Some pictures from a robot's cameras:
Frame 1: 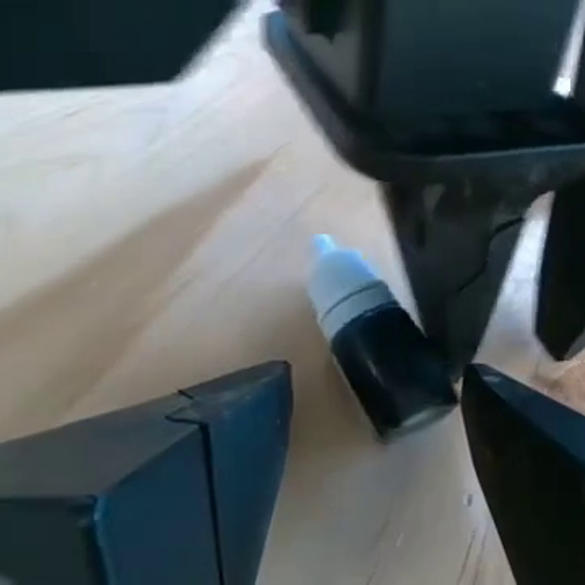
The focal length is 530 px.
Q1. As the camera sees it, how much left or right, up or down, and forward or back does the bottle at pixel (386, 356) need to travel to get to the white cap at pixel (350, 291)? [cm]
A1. Left: 0.7 cm, up: 1.2 cm and forward: 0.9 cm

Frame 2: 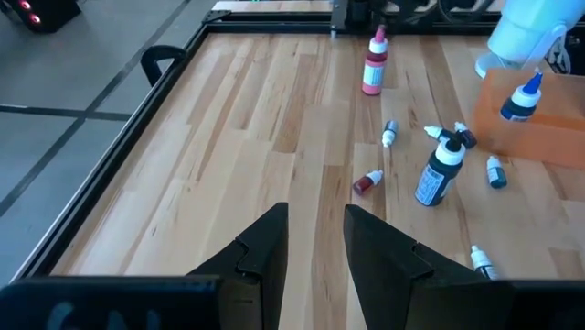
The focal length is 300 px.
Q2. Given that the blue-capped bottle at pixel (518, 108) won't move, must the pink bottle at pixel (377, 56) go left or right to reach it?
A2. Right

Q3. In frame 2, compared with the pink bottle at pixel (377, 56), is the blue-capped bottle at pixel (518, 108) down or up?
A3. Down

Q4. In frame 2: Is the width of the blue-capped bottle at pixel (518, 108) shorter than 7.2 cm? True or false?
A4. True

